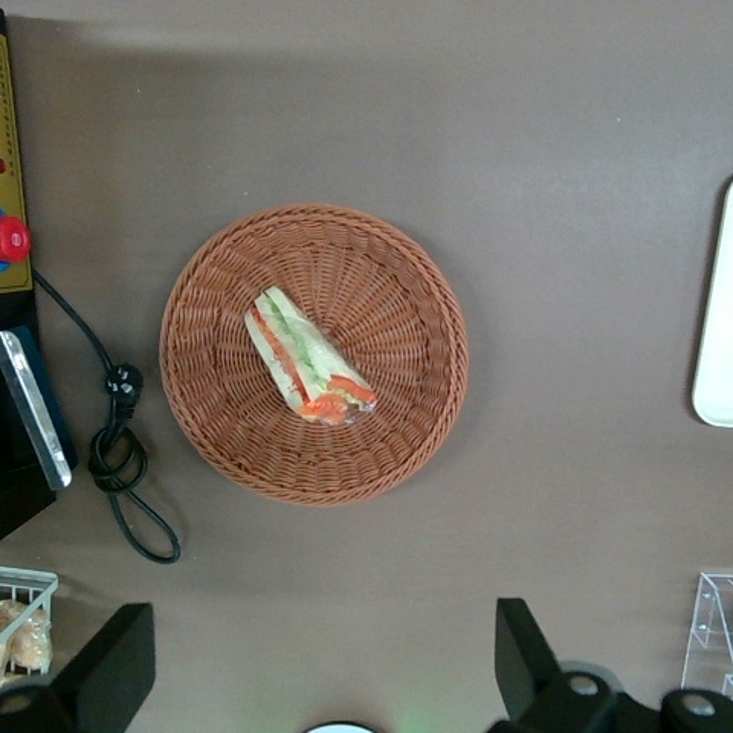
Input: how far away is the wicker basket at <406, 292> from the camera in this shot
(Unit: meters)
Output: Around 0.59 m.
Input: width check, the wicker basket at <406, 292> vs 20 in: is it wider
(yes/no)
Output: No.
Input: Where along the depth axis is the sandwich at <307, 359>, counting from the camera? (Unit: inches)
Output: Around 20 in.
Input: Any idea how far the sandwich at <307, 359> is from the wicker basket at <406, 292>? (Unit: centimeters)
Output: Around 13 cm.
